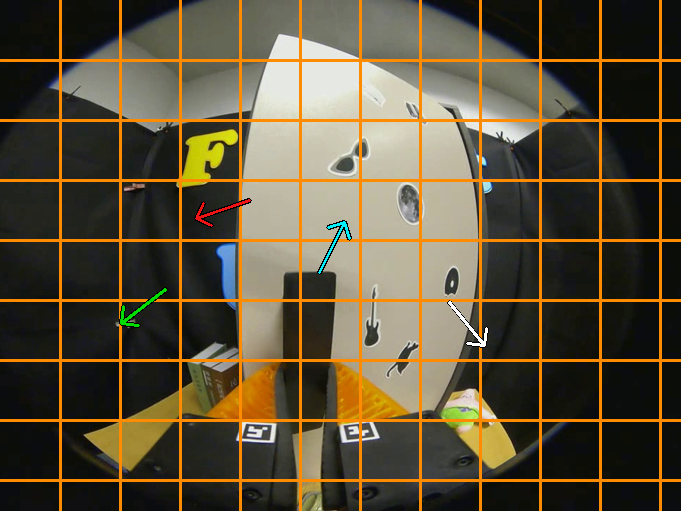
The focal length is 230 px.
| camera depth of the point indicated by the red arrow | 833 millimeters |
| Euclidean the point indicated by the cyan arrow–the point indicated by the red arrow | 910 millimeters |
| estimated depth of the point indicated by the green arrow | 688 millimeters |
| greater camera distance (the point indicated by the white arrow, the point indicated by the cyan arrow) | the point indicated by the white arrow |
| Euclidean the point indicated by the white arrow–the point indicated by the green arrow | 1801 millimeters |
